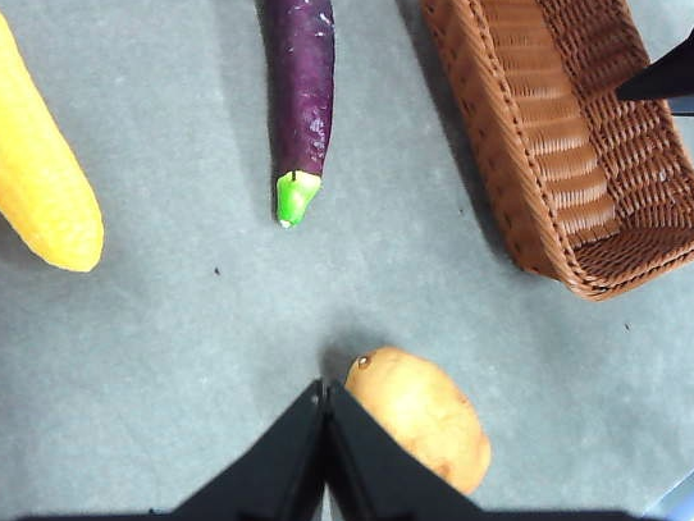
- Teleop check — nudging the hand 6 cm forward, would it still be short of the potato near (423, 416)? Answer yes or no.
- yes
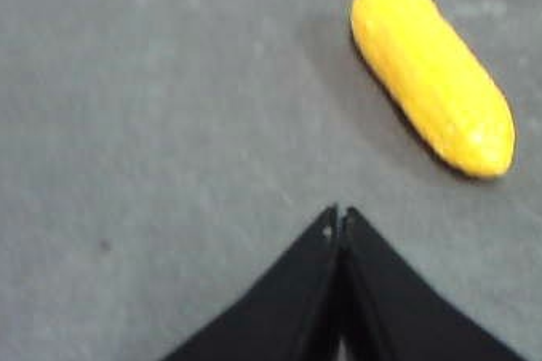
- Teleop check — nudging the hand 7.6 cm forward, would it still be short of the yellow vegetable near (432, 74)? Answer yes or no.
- yes
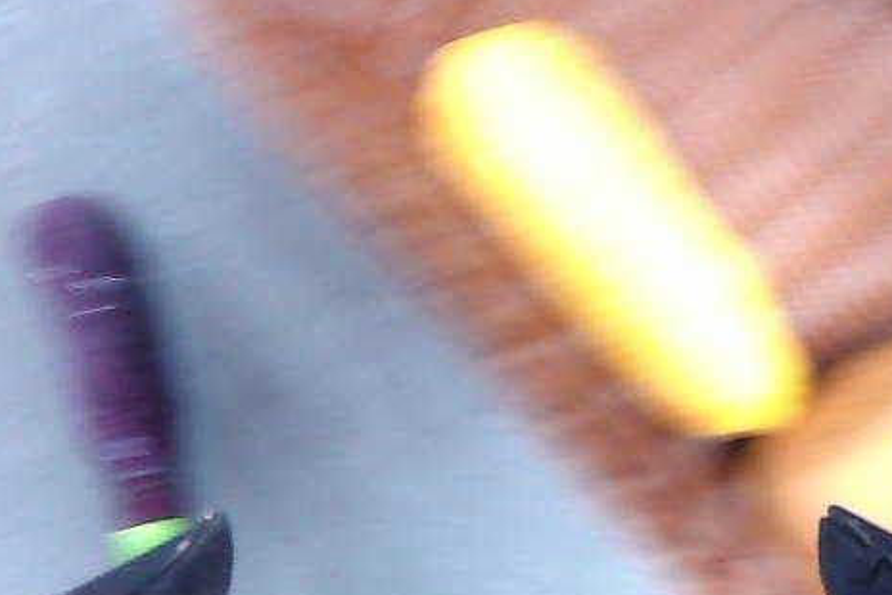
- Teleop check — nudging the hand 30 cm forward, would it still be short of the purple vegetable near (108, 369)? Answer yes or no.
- no
